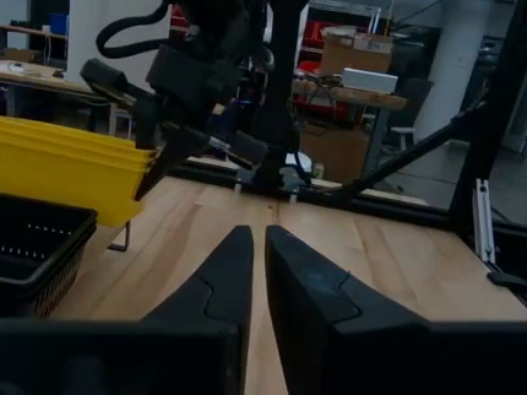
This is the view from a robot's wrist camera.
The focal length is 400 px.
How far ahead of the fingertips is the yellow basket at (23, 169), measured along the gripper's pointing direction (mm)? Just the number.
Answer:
235
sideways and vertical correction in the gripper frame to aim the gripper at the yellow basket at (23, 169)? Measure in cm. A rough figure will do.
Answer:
left by 19, down by 6
